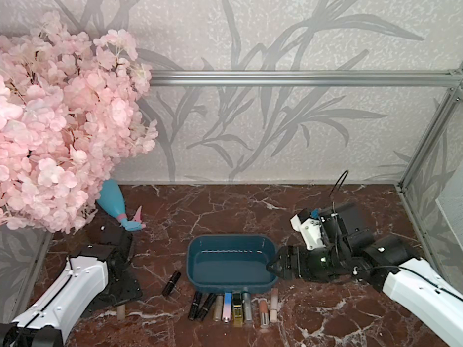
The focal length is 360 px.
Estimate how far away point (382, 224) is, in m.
1.130
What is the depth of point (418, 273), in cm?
50.4
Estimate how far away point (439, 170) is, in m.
1.103
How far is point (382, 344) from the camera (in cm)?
88.9
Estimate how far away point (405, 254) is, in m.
0.551
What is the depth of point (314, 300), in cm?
96.5
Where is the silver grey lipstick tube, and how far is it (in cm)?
(247, 300), 94.5 cm
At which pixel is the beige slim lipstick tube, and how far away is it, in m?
(218, 299), 0.949 m
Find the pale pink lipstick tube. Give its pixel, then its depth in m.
(274, 293), 0.966 m
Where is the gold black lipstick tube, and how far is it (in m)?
(238, 296), 0.946 m
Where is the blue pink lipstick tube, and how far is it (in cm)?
(227, 299), 94.3 cm
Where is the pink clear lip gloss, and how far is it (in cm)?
(263, 303), 94.4 cm
